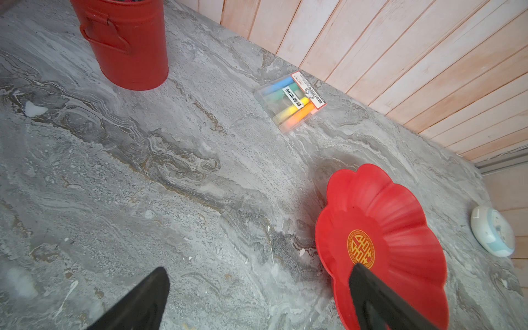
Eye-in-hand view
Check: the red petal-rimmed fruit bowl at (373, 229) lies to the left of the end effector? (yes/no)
no
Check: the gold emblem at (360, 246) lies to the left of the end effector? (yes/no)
no
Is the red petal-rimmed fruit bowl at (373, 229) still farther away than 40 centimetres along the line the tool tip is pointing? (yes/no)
no
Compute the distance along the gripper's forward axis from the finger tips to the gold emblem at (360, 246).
15.9 centimetres
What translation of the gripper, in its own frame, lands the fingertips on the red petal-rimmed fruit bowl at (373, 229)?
20.4 centimetres right, 15.3 centimetres down and 18.7 centimetres forward
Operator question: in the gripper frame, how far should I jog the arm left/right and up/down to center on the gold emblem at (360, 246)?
17.0 centimetres right and 16.2 centimetres down
